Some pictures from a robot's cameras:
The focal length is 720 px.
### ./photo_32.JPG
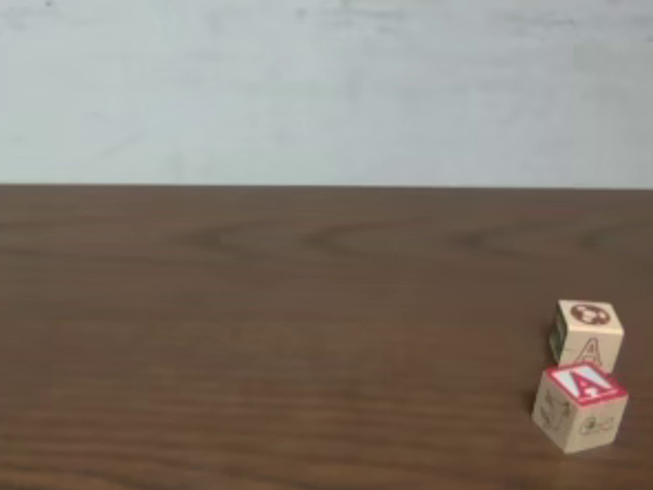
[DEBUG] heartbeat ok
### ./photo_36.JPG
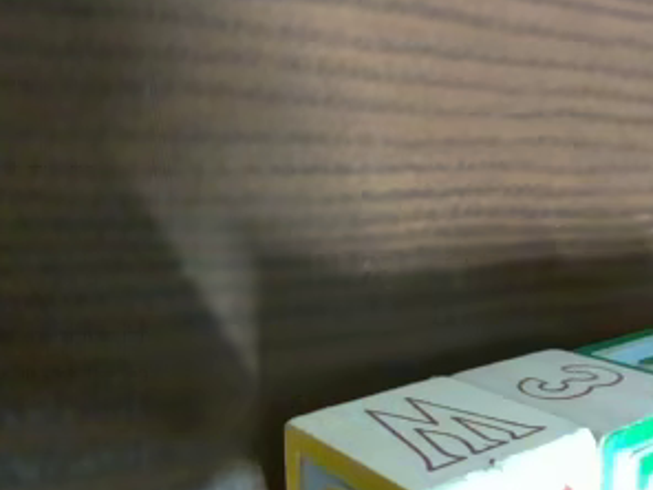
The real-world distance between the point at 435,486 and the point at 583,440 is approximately 2.2 cm.
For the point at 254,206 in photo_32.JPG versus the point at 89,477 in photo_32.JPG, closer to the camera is the point at 89,477 in photo_32.JPG.
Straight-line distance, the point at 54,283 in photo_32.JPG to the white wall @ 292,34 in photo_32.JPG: 25.4 cm.
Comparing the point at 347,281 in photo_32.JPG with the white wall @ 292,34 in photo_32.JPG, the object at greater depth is the white wall @ 292,34 in photo_32.JPG.
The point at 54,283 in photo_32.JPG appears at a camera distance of 45.9 cm.
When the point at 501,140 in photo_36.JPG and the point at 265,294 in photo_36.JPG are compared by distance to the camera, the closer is the point at 265,294 in photo_36.JPG.
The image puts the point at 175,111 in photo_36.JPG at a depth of 9.5 cm.
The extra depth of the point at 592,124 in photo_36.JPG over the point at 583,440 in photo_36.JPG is 5.6 cm.
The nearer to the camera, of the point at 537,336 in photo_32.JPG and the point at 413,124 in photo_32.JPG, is the point at 537,336 in photo_32.JPG.
